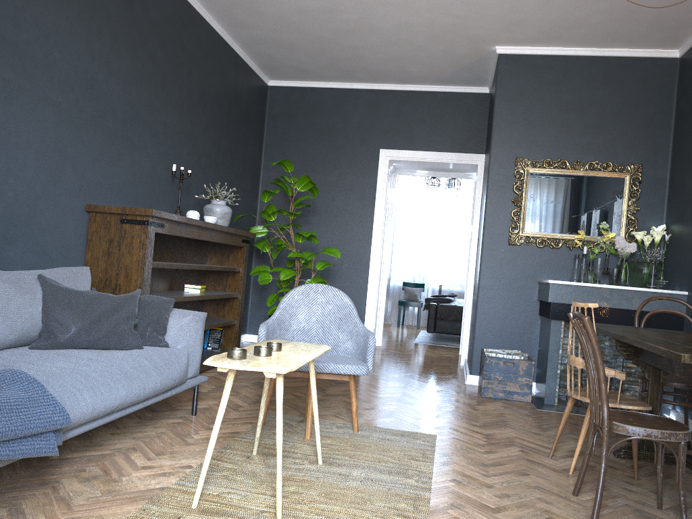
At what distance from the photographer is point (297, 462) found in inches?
108

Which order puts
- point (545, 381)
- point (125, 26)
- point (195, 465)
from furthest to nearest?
point (545, 381) → point (125, 26) → point (195, 465)

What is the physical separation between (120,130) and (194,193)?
4.13ft

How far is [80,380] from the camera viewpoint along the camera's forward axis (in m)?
2.35

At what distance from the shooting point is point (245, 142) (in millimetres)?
6344

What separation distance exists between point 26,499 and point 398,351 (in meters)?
5.37

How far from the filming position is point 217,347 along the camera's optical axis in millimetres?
5342

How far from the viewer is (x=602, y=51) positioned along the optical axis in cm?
516

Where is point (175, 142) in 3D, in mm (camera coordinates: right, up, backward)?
(-1367, 1011, -4802)

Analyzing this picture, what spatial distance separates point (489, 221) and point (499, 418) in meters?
1.93

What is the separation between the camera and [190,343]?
3330mm

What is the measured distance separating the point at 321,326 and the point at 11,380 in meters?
1.81

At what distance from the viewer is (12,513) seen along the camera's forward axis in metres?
1.99

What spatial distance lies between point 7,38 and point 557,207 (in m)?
4.21

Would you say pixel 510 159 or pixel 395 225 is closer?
pixel 510 159

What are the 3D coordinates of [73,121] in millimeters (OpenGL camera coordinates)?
(-1606, 869, -3539)

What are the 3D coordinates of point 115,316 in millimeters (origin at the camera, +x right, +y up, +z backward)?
(-1125, -232, -2921)

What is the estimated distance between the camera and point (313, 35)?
5427mm

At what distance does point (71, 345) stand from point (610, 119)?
15.0 ft

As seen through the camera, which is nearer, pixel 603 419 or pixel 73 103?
pixel 603 419

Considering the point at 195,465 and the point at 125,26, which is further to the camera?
the point at 125,26

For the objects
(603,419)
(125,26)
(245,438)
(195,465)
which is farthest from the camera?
(125,26)

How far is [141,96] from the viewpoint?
13.9 feet
